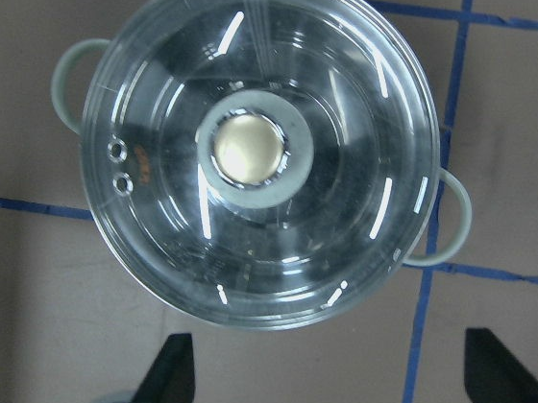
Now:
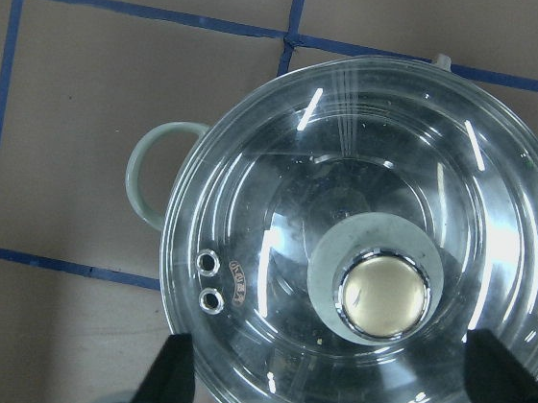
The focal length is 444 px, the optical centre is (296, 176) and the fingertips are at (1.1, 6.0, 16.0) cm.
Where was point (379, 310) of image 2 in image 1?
[243, 160]
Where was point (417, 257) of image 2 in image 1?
[286, 125]
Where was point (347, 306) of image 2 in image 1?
[217, 156]
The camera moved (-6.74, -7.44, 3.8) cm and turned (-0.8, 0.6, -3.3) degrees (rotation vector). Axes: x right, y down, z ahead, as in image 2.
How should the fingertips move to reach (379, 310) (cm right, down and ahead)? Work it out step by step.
Match in image 1: (243, 160)
Lens distortion: small
With the camera's turn undone = (243, 160) rotated by (0.8, -0.6, 3.3) degrees = (239, 151)
Parallax in y = 151 - 310 = -159 px
Pixels from centre = 151 - 176 = -25 px
Depth = (focal length × move down - pixels from centre × move ahead) / parallax = (444 × (-7.44) - (-25) × 3.8) / (-159) = (-3303.36 - (-95)) / (-159) = -3208.36 / (-159) = 20.2 cm
Right of the camera = (x - centre x) × depth / focal length = (379 - 296) × 20.2 / 444 = 3.8 cm
Down from the camera = (y - centre y) × depth / focal length = (310 - 176) × 20.2 / 444 = 6.1 cm
Offset = (right, down, depth) - fingertips = (3.8, 6.1, 20.2) - (1.1, 6.0, 16.0) = (2.7, 0.1, 4.2) cm
Would closing now pinch that exact spot? no
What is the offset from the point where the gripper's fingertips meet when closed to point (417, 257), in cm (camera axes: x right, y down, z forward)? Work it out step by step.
Match in image 1: (286, 125)
Lens distortion: small
With the camera's turn undone = (286, 125) rotated by (0.8, -0.6, 3.3) degrees = (284, 118)
Parallax in y = 118 - 257 = -139 px
Pixels from centre = 118 - 176 = -58 px
Depth = (focal length × move down - pixels from centre × move ahead) / parallax = (444 × (-7.44) - (-58) × 3.8) / (-139) = (-3303.36 - (-220.4)) / (-139) = -3082.96 / (-139) = 22.2 cm
Right of the camera = (x - centre x) × depth / focal length = (417 - 296) × 22.2 / 444 = 6.0 cm
Down from the camera = (y - centre y) × depth / focal length = (257 - 176) × 22.2 / 444 = 4.0 cm
Offset = (right, down, depth) - fingertips = (6.0, 4.0, 22.2) - (1.1, 6.0, 16.0) = (4.9, -2.0, 6.2) cm
Would closing now pinch that exact spot? no
